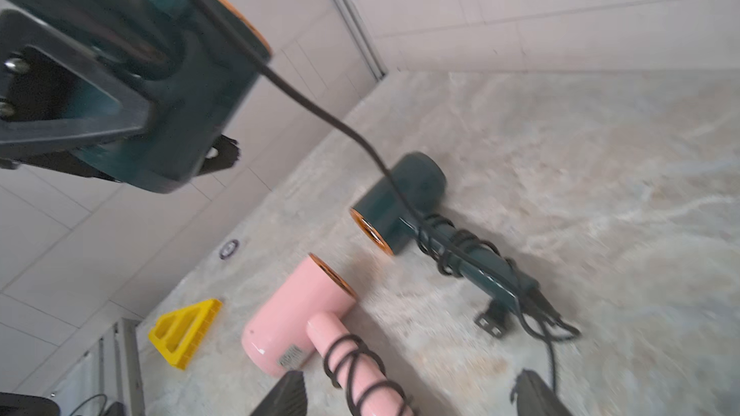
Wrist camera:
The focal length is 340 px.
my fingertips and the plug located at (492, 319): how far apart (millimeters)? 227 millimeters
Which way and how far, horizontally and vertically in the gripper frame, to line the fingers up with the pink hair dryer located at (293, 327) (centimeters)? left by 12.2 centimeters; down by 19.0 centimeters
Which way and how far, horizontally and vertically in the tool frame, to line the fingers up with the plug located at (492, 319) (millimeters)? right by 72 millimeters; down by 142 millimeters
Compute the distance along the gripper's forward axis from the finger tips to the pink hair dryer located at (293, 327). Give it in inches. 7.7 inches
